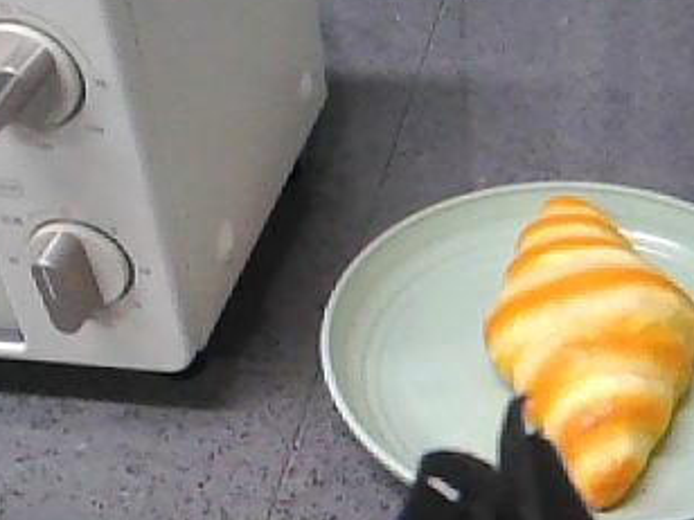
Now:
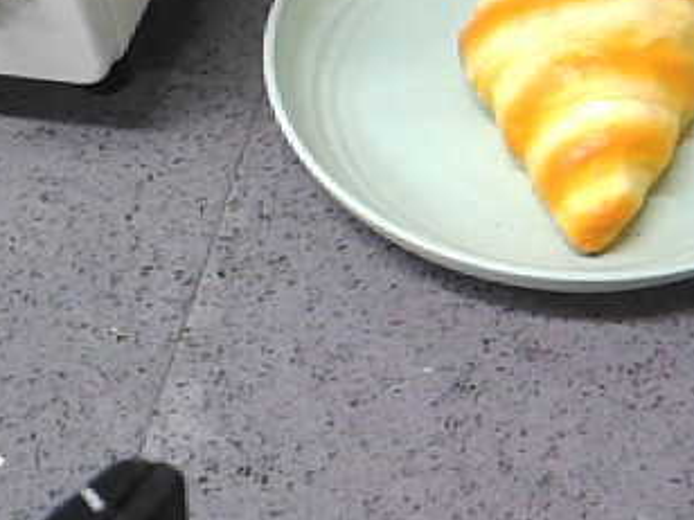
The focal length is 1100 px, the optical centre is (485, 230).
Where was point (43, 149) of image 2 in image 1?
[130, 428]
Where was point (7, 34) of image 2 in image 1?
[113, 333]
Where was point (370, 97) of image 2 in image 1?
[409, 378]
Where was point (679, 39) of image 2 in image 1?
[668, 324]
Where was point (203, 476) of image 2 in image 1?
out of view
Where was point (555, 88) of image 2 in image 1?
[565, 366]
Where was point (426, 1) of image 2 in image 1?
[456, 296]
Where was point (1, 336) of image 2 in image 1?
out of view
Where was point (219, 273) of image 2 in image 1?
out of view
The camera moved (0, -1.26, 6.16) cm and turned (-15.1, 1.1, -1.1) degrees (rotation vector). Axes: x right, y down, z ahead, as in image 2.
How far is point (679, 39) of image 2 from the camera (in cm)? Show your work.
Same point in image 1: (668, 324)
Lens distortion: small
Corrected for the turn = (668, 324) rotated by (15.1, -1.1, 1.1) degrees = (649, 35)
Disparity in x = 649 − 679 = -30 px
Pixels from centre = 649 − 485 = 164 px
Depth = (focal length × move right − pixels from centre × move ahead) / disparity = (1100 × 0 − 164 × 6.16) / (-30) = (0 − 1010.24) / (-30) = -1010.24 / (-30) = 33.7 cm
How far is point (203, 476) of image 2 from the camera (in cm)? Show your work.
Same point in image 1: out of view, so can't triangulate
Depth ≈ 28.7 cm
